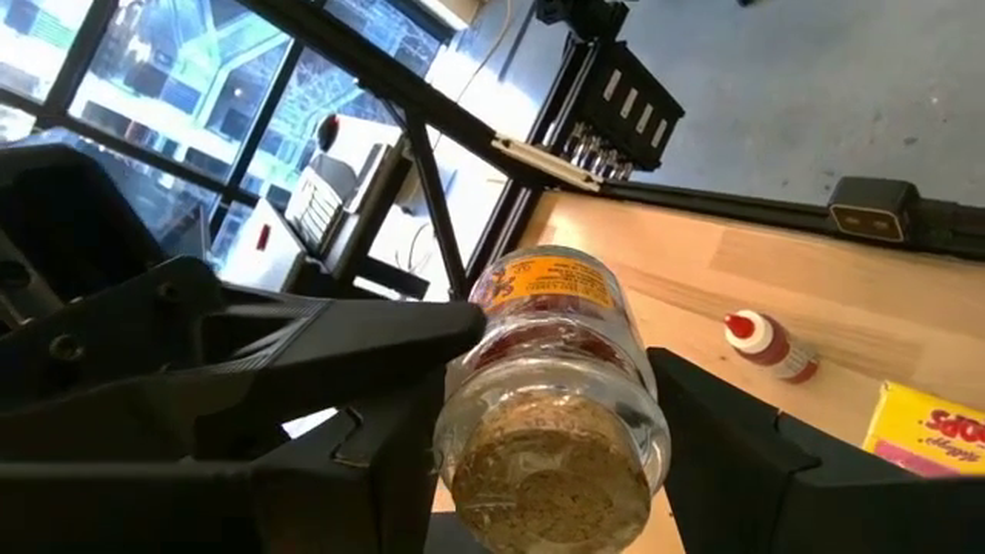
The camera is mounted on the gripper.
Is a rightward sweep from the image centre the one that risks meeting the yellow cereal carton at x=925, y=430?
Answer:
yes
Splitting the image down the middle, would the right piece hold more or less of the yellow cereal carton at x=925, y=430 than the left piece?
Answer:
more
